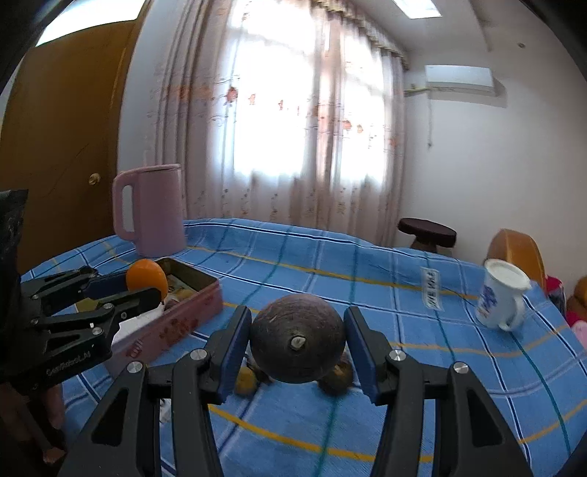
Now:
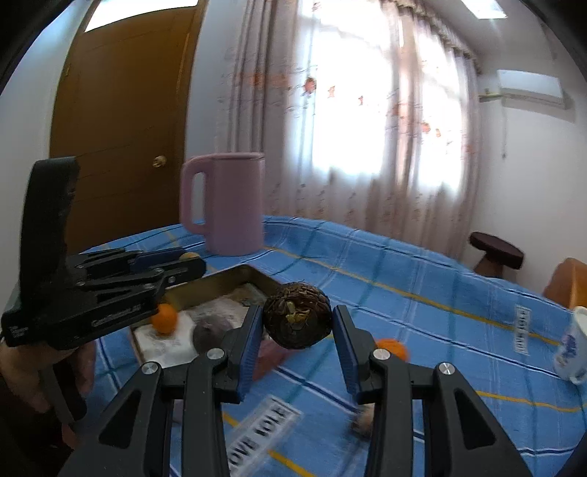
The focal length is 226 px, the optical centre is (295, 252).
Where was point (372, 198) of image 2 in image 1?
[295, 196]
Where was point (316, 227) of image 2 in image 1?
[229, 224]
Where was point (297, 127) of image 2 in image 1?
[219, 136]
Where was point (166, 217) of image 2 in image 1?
[103, 229]
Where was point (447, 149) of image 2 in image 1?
[369, 143]
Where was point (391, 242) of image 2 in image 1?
[294, 228]
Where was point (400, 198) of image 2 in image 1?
[323, 193]
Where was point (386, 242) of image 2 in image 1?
[289, 229]
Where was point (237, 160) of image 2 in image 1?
[158, 171]
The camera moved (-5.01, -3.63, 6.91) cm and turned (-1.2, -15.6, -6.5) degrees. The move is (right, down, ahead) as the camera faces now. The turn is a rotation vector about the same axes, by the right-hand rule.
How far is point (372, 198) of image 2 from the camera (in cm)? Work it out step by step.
Match in image 1: (295, 196)
Lens distortion: small
With the camera's turn undone = (295, 196) rotated by (1.2, 15.6, 6.5) degrees = (365, 192)
Disparity in x = 365 - 372 = -7 px, too small to triangulate
Depth ≈ 135.2 cm
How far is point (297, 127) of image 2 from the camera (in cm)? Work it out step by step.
Match in image 1: (219, 136)
Lens distortion: too large to triangulate
Depth ≈ 100.4 cm
